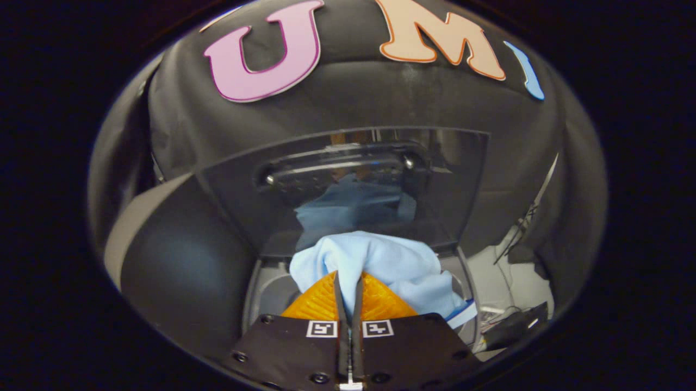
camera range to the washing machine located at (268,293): 0.233 meters
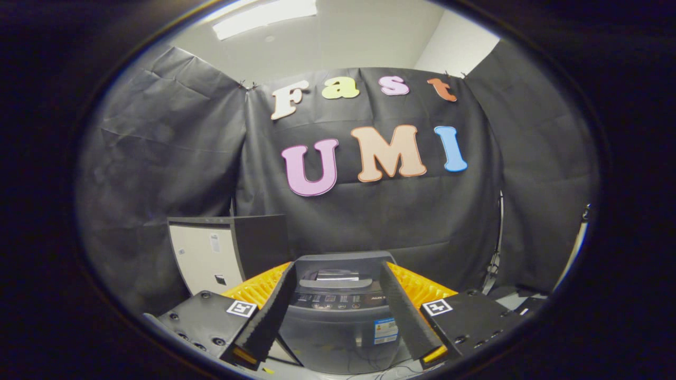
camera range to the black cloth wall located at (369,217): 0.778 meters
